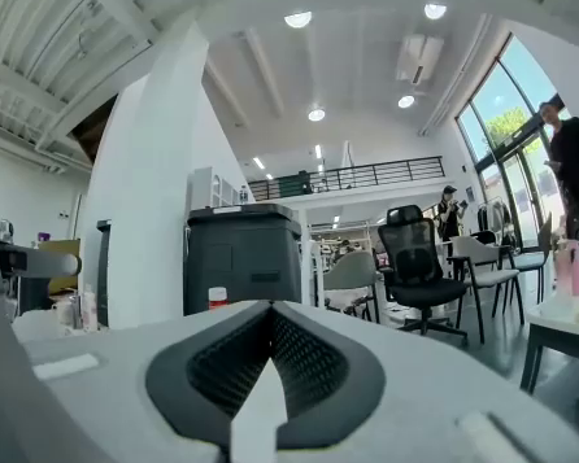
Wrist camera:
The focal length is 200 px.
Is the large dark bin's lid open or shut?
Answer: Shut.
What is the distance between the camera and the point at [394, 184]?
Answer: 5.81 m
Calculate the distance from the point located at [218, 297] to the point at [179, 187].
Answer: 0.55 m
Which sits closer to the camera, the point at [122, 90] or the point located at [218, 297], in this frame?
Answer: the point located at [218, 297]
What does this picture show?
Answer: It shows a gripper's view of a bright, open workspace with a large dark bin, several chairs, tall windows and a few people.
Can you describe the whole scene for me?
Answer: This is a wide-angle view of a bright, high-ceilinged room with white walls, an upper level behind a black railing, and tall windows on the right. A large dark plastic bin stands near a white pillar, with several chairs to its right and a couple of people on the right side of the room. A dark gripper is in the foreground over a pale surface.
